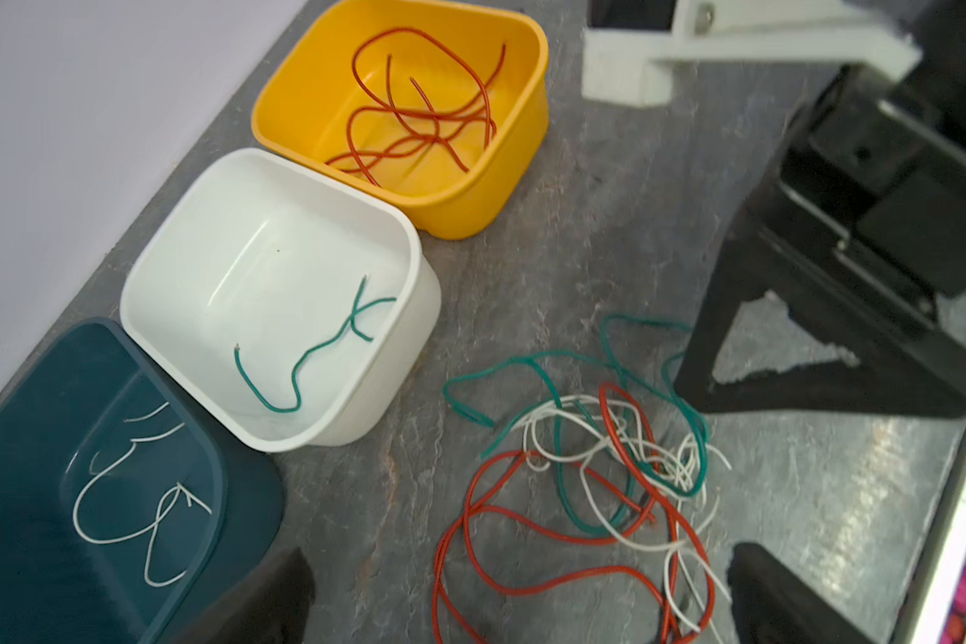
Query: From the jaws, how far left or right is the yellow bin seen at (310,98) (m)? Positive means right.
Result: -0.182
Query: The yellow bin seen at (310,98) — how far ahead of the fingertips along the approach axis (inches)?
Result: 15.4
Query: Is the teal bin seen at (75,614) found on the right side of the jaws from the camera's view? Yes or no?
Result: no
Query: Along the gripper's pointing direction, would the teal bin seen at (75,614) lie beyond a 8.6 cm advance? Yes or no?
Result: yes
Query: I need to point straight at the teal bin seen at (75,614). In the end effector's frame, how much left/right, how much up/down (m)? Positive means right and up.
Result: (-0.294, -0.204)
